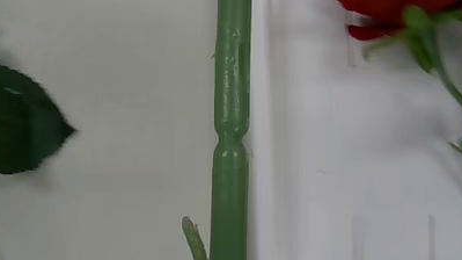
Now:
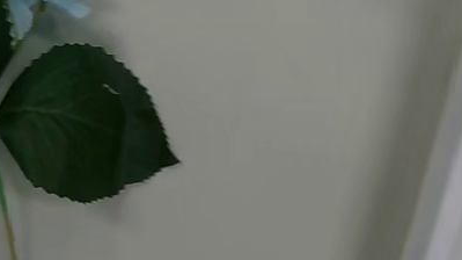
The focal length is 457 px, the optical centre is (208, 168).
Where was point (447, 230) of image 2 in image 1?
[261, 114]
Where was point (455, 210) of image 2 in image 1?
[261, 97]
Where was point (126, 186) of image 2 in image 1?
[43, 159]
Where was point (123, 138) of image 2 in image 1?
[32, 125]
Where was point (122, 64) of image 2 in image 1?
[15, 70]
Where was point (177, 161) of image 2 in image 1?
[75, 130]
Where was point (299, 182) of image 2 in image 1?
[167, 119]
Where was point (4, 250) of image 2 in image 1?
out of view
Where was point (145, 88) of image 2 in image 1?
[38, 83]
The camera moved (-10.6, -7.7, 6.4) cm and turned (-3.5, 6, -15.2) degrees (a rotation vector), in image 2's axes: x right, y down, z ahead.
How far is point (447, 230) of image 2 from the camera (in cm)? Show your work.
Same point in image 1: (261, 114)
Lens distortion: small
Without the rotation = (261, 114) rotated by (3.5, -6, 15.2) degrees = (230, 96)
Disparity in x = 230 - 447 = -217 px
Pixels from centre = 230 - 208 = 22 px
Depth = (focal length * move right - pixels from centre * move ahead) / disparity = (457 * (-10.6) - 22 * 6.4) / (-217) = (-4844.2 - 140.8) / (-217) = -4985 / (-217) = 23.0 cm
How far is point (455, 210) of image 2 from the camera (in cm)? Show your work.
Same point in image 1: (261, 97)
Lens distortion: small
Without the rotation = (261, 97) rotated by (3.5, -6, 15.2) degrees = (234, 79)
Disparity in x = 234 - 455 = -221 px
Pixels from centre = 234 - 208 = 26 px
Depth = (focal length * move right - pixels from centre * move ahead) / disparity = (457 * (-10.6) - 26 * 6.4) / (-221) = (-4844.2 - 166.4) / (-221) = -5010.6 / (-221) = 22.7 cm
